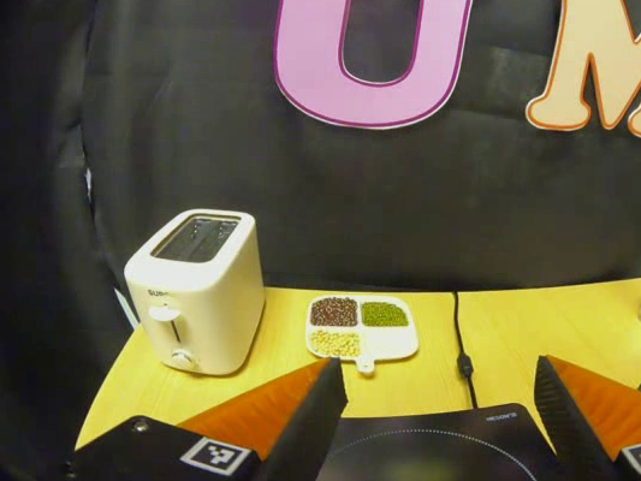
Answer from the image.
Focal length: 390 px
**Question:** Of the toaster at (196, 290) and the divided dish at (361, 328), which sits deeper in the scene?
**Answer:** The divided dish

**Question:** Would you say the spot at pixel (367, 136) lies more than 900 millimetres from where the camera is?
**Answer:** No

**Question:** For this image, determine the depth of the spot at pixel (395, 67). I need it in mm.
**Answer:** 459 millimetres

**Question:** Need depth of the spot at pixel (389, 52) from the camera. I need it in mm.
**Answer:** 449 millimetres

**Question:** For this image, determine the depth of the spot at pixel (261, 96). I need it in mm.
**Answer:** 509 millimetres

